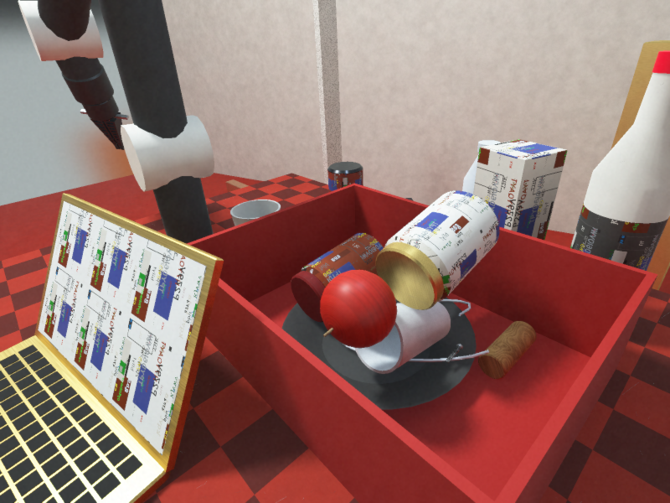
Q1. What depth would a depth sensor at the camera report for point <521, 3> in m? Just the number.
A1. 2.202

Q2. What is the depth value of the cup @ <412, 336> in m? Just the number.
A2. 0.362

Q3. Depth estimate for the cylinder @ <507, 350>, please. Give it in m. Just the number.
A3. 0.394

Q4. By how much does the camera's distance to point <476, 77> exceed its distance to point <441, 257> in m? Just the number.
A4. 2.144

